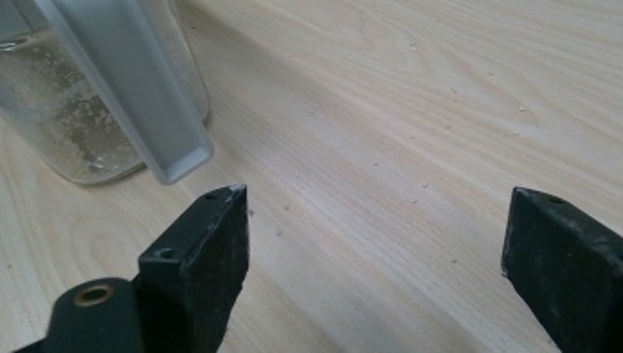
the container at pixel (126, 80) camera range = 11.6 centimetres
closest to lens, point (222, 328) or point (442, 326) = point (222, 328)
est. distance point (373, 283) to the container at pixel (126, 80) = 9.9 centimetres
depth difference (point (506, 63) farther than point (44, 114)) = 5.8 centimetres
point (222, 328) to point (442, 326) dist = 7.3 centimetres
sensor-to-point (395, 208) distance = 15.1 centimetres
